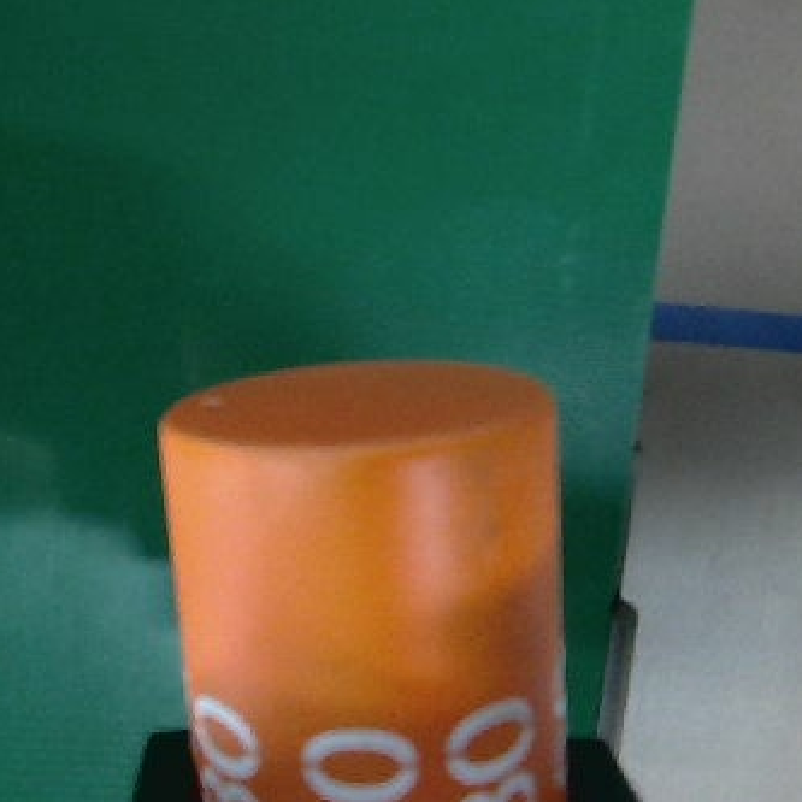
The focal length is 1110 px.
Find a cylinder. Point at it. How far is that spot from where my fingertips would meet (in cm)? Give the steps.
Where the fingertips would meet: at (388, 787), depth ≈ 16.0 cm
Cylinder: at (362, 509), depth ≈ 10.6 cm
Ahead = object depth − fingertip depth = 10.6 − 16.0 = -5.4 cm
Right of the fingertips ≈ -0.7 cm
Down from the fingertips ≈ -4.6 cm
Distance = √(ahead² + right² + down²) = √((-5.4)² + (-0.7)² + (-4.6)²) = 7.1 cm
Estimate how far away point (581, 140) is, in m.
0.213
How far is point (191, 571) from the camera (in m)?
0.120
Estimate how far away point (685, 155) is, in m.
0.288
